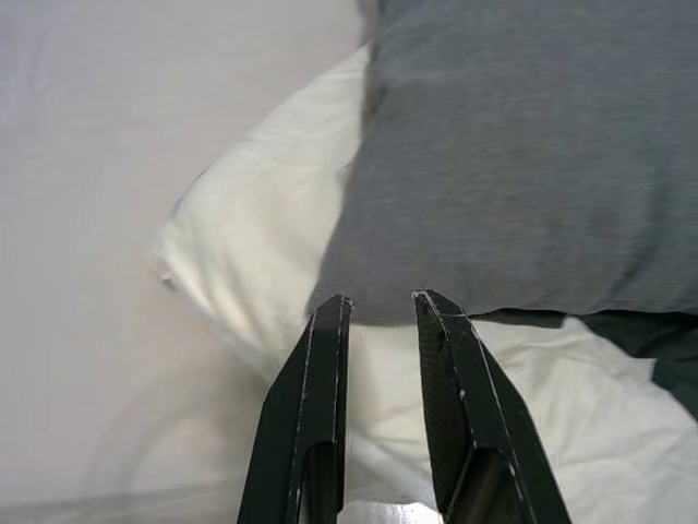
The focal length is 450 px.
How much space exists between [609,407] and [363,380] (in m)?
0.133

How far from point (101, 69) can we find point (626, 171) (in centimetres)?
50.8

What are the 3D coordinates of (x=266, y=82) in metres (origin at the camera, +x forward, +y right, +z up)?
(0.444, -0.087, 0.176)

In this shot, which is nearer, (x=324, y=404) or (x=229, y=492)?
(x=324, y=404)

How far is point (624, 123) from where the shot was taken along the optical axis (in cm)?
20.1

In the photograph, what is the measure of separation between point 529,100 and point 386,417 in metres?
0.174

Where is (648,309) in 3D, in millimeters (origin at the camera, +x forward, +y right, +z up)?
(229, 150, -25)

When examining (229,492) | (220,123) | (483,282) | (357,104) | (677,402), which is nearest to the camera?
(483,282)

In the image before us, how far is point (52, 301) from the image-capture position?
0.344m

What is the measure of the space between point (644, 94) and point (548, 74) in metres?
0.043

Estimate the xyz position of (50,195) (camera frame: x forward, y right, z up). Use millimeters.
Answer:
(395, -269, 57)

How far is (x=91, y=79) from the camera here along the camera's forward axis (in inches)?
18.50

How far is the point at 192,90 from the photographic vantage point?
44.7cm

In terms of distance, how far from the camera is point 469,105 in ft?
0.718

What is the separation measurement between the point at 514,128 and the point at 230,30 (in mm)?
403

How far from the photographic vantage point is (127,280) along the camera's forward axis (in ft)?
1.131

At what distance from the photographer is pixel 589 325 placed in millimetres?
261

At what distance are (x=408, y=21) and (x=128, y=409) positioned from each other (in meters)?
0.311

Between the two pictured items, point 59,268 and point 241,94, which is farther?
point 241,94

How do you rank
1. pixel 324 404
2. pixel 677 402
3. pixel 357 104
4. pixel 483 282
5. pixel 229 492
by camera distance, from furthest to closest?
1. pixel 357 104
2. pixel 229 492
3. pixel 677 402
4. pixel 483 282
5. pixel 324 404

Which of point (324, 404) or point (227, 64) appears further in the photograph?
point (227, 64)

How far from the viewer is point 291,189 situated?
11.47 inches

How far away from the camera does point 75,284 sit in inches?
13.68
